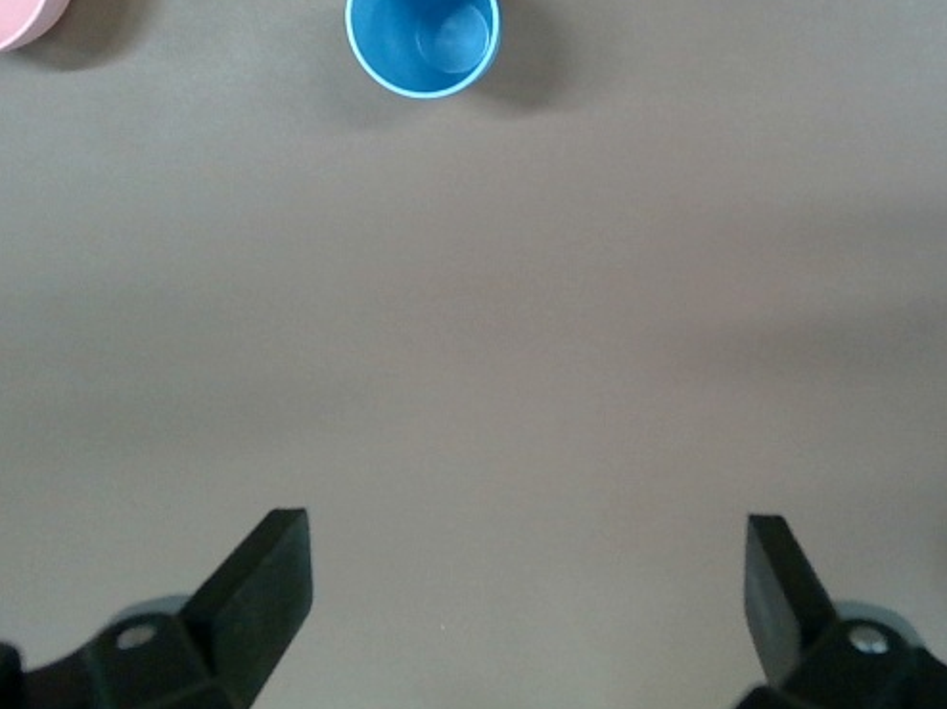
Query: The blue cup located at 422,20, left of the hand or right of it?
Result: left
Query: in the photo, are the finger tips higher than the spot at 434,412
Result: no
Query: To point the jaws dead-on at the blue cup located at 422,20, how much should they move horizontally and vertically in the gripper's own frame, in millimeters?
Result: left: 89, then up: 177
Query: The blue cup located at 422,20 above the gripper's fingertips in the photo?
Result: yes
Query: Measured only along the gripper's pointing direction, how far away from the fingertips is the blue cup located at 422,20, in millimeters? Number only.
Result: 332
